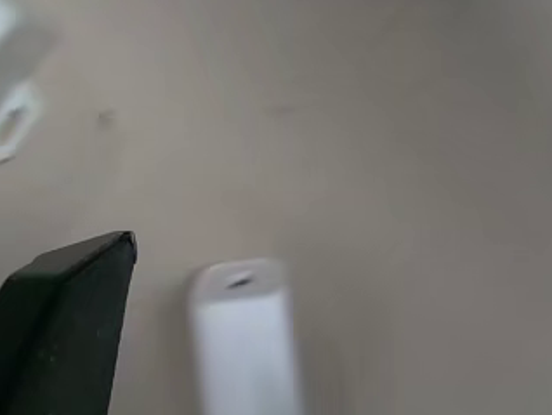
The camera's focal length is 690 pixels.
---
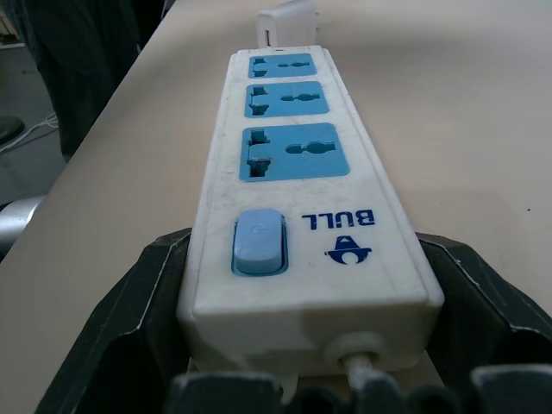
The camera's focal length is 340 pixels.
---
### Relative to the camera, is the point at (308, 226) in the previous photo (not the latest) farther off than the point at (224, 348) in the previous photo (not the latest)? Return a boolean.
true

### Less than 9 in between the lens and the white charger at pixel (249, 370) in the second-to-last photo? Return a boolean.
true

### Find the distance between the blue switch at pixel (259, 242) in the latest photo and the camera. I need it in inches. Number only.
2.9

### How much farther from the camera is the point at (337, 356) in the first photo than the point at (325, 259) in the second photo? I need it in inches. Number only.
4.9

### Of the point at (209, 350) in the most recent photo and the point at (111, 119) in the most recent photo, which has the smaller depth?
point at (209, 350) in the most recent photo

